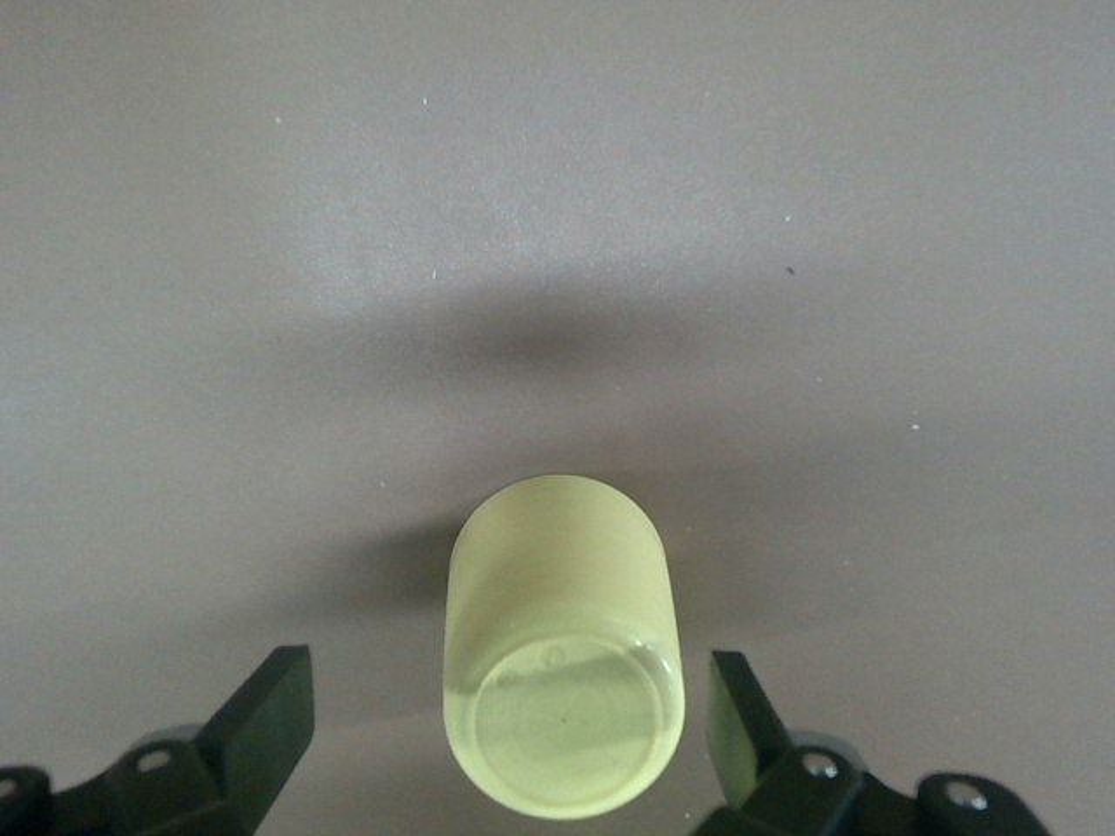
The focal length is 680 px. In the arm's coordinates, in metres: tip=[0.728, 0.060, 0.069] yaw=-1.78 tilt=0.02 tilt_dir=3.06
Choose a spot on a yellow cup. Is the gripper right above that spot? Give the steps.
Yellow cup: at (563, 657)
Where the gripper would land: (517, 666)
Gap right in the picture ≈ 0.011 m
Gap up in the picture ≈ 0.010 m
Picture right, in the arm's axes = (cos(yaw), sin(yaw)) = (cos(-1.78), sin(-1.78)) = (-0.208, -0.978)
Picture up, in the arm's axes = (-sin(yaw), cos(yaw)) = (0.978, -0.208)
Move = gap right × picture right + gap up × picture up = 0.011 × (-0.208, -0.978) + 0.010 × (0.978, -0.208) = (0.007, -0.013) m
New position = tip + move = (0.728, 0.060) + (0.007, -0.013) = (0.735, 0.047) m
Distance to move = √(0.007² + (-0.013)²) = 0.015 m
Lined up (within 0.02 m)? 0.015 < 0.02, so yes
